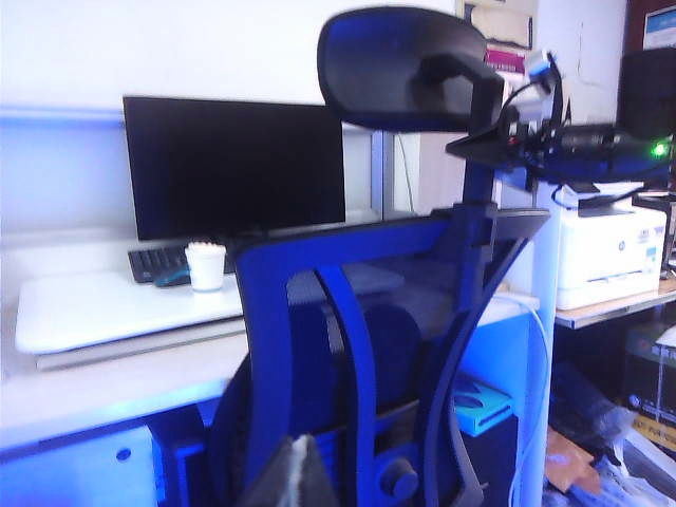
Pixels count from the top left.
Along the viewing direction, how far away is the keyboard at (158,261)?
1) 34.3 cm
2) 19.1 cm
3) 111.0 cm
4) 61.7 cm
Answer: 3
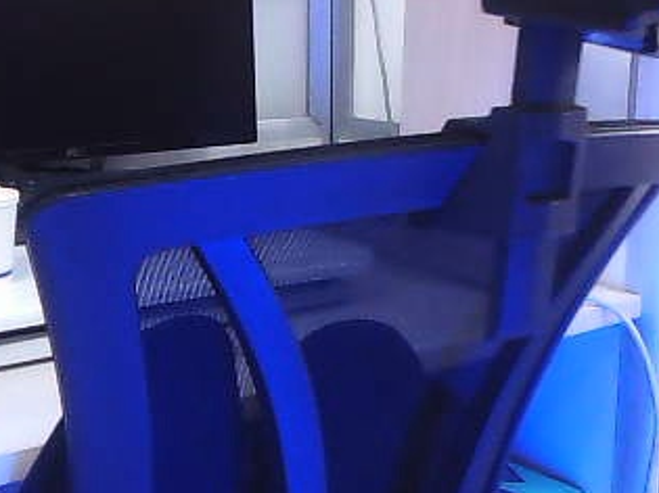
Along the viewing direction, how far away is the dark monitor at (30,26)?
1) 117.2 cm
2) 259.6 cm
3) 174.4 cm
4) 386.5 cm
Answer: 1
